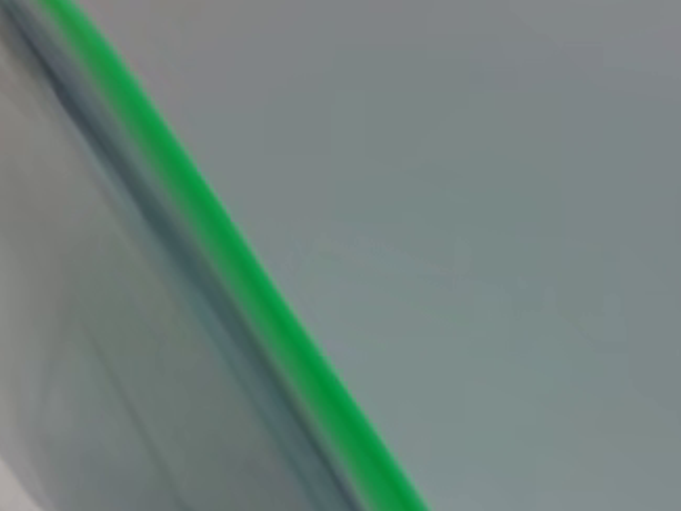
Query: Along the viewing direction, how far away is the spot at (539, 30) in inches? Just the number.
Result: 17
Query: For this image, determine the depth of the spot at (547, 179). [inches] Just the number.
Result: 17
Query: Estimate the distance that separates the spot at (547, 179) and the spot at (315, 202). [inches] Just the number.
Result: 4
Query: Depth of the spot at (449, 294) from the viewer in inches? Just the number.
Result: 18
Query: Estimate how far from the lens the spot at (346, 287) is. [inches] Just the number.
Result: 19
